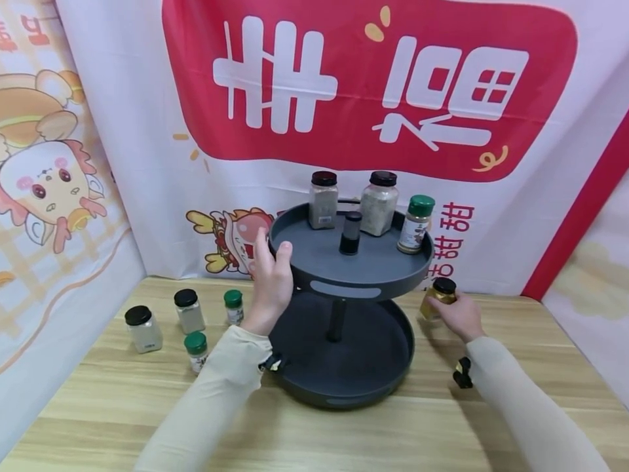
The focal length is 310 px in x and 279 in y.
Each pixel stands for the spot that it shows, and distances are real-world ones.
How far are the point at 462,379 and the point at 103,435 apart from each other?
598mm

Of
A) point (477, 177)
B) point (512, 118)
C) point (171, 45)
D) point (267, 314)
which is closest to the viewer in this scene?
point (267, 314)

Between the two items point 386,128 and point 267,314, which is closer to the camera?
point 267,314

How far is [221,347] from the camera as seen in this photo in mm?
372

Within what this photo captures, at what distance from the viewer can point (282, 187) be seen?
0.677m

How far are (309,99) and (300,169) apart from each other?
15.0 cm

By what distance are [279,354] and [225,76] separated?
52.3cm

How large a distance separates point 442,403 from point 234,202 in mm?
597

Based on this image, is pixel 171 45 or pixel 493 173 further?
pixel 493 173

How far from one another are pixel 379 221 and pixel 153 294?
0.566 m

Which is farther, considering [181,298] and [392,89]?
[181,298]

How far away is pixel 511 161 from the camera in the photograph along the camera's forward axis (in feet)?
1.984

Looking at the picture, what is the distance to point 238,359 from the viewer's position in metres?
0.365

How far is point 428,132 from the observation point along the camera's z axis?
59.9cm

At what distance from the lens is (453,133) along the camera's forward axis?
597mm

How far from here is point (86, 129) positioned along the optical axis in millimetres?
576

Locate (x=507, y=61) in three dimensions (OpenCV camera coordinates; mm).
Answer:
(315, -316, 520)

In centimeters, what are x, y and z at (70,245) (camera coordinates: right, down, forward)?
(-44.6, 2.0, 56.6)

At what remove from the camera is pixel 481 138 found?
0.602 metres

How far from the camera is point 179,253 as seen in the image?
30.97 inches

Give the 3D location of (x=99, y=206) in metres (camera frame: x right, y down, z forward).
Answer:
(-0.438, -0.066, 0.635)

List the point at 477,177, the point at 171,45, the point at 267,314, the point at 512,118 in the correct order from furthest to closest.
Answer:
1. the point at 477,177
2. the point at 512,118
3. the point at 171,45
4. the point at 267,314

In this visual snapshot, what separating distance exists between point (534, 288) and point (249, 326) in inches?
30.26
